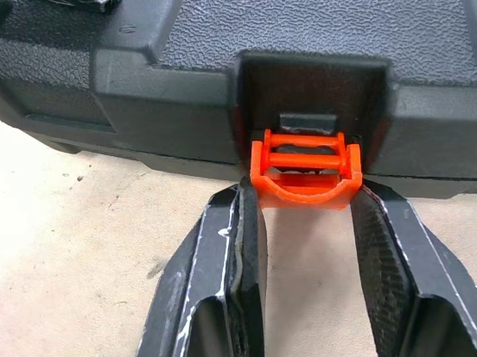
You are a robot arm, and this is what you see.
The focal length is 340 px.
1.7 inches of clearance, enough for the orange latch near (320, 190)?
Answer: yes
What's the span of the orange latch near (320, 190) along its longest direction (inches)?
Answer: approximately 1.1 inches
